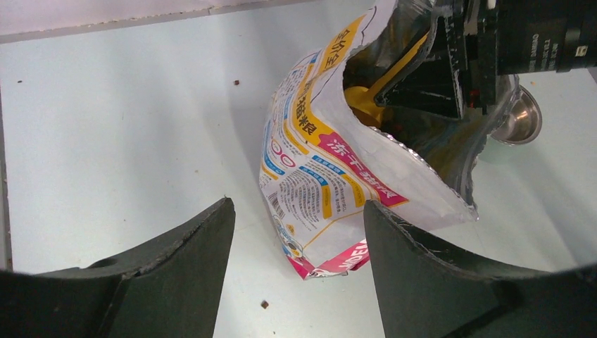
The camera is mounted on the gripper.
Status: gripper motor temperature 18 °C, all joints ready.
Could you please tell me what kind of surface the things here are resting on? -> A plain, pale flat surface
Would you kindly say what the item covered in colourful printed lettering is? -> An open plastic bag
Depth reading at the bag @ x=330, y=176 (m)? Digits only. -> 0.296
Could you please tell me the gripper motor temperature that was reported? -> 18 °C
In the actual world, the spot at pixel x=177, y=74 is how far from the bag @ x=330, y=176 (m)? Digits only. -> 0.369
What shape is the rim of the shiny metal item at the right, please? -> Round
